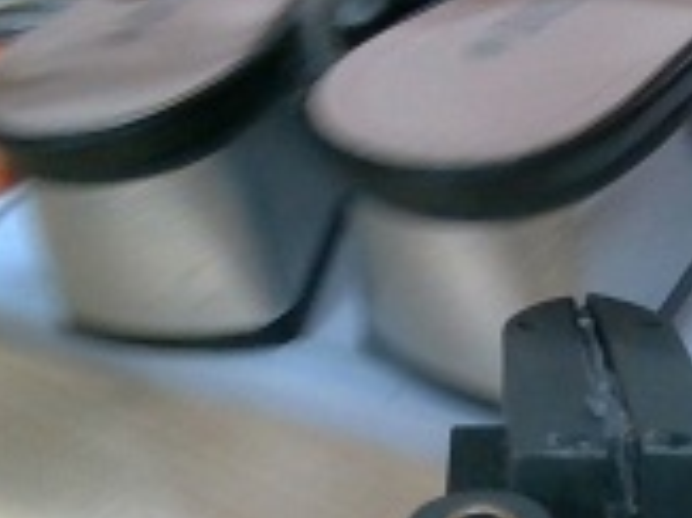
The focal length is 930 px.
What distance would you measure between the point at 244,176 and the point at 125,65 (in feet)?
0.084

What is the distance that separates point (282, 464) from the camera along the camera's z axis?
0.174 meters

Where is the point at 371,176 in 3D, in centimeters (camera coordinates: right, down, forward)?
(0.4, -1.1, 13.1)

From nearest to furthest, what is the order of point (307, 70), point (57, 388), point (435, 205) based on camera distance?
point (435, 205) < point (307, 70) < point (57, 388)

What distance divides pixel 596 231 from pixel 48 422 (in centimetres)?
12.4

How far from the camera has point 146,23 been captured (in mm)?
171

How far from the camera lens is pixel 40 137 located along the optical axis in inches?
6.13

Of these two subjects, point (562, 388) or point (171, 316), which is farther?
point (171, 316)

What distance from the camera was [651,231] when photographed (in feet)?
0.472

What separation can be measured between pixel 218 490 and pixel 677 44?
112 millimetres

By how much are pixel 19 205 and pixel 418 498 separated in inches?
5.35

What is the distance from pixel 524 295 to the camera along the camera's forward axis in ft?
0.448

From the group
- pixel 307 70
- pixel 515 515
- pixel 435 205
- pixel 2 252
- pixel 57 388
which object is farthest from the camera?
pixel 2 252

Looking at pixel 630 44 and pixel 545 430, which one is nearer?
pixel 545 430

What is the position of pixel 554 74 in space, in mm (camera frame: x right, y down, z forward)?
(30, -27, 133)

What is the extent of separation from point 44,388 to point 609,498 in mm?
160

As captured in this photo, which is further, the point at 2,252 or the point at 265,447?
the point at 2,252

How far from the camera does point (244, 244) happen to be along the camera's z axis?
17.2 centimetres

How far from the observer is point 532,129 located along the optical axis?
0.124 meters

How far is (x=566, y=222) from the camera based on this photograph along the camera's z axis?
12.8 centimetres

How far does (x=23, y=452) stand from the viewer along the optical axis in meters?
0.196

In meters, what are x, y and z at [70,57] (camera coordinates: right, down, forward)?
(-0.045, -0.034, 0.168)
